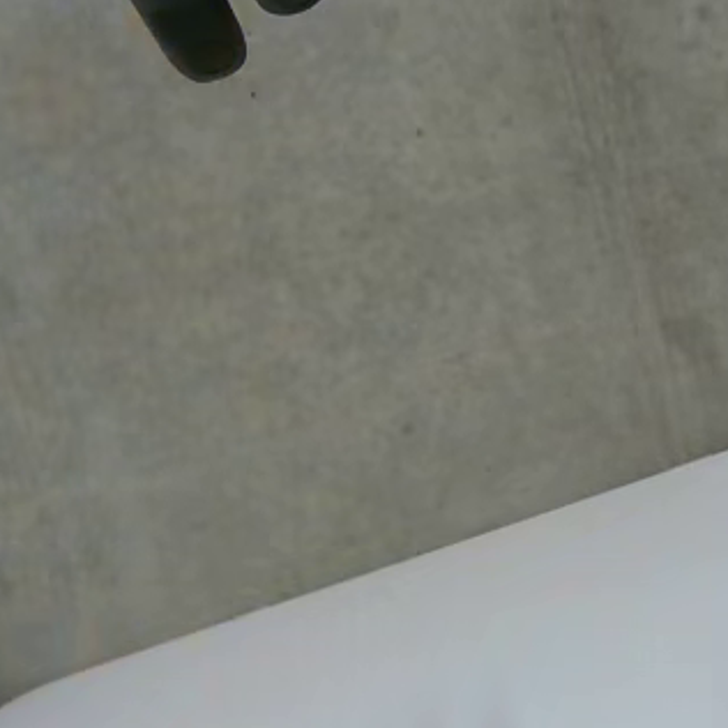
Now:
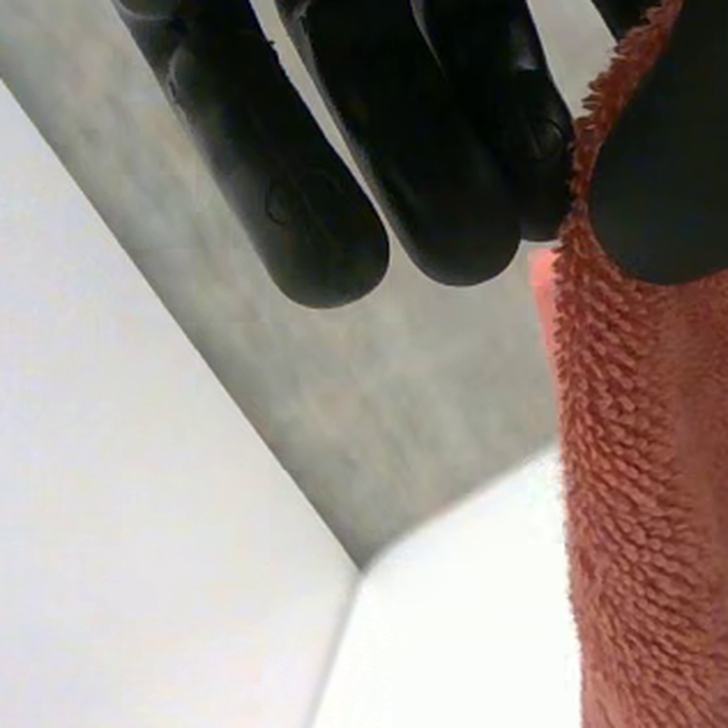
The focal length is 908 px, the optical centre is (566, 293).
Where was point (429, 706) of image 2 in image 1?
out of view
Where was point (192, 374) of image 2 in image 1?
out of view
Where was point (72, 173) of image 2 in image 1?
out of view
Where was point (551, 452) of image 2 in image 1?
[244, 619]
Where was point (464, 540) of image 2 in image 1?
[106, 707]
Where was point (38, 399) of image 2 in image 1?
out of view
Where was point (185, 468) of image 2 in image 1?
out of view
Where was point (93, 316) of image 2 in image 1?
out of view
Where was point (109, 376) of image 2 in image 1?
out of view
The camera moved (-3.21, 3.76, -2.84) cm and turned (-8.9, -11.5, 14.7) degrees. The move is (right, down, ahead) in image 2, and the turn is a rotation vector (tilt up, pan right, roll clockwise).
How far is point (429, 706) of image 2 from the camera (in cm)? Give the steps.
Match in image 1: out of view, so can't triangulate
Depth ≈ 53.0 cm
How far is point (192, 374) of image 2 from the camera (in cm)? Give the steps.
Match in image 1: out of view, so can't triangulate
Depth ≈ 71.1 cm
